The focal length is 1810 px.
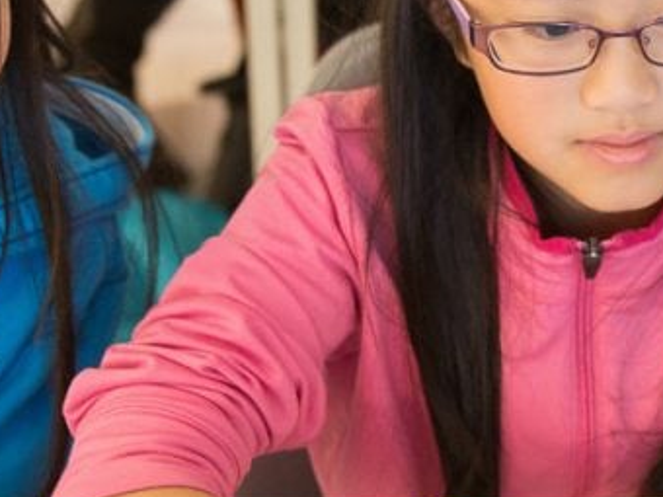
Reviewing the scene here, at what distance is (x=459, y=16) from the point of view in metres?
1.09

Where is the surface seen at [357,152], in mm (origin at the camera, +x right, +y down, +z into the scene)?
(18, -63, 1203)

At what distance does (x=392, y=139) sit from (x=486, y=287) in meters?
0.11

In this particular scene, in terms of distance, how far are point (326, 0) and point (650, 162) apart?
0.90 m

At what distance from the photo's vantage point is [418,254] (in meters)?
1.18

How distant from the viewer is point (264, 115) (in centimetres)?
233

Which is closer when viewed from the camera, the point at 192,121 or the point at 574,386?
the point at 574,386

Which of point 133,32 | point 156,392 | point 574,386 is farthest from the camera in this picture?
point 133,32

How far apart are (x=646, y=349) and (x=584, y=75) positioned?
0.25 meters

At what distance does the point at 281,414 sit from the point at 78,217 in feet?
0.98

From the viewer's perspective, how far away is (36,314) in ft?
4.38

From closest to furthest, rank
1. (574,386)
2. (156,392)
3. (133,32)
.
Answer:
(156,392)
(574,386)
(133,32)

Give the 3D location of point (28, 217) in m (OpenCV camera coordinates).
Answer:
(-0.21, -0.02, 1.31)

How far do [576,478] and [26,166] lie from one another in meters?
0.44

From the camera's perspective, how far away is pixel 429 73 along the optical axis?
1.17 metres

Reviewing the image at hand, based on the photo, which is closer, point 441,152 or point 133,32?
point 441,152

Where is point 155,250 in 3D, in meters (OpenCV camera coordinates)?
(-0.13, 0.00, 1.34)

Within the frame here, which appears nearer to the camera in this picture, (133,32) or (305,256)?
(305,256)

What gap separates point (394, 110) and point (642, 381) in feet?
0.82

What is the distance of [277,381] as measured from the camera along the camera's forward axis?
1094mm

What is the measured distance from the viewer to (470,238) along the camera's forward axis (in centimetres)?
118

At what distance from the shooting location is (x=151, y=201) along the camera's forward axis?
1.36 meters

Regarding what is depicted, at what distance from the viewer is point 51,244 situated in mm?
1286
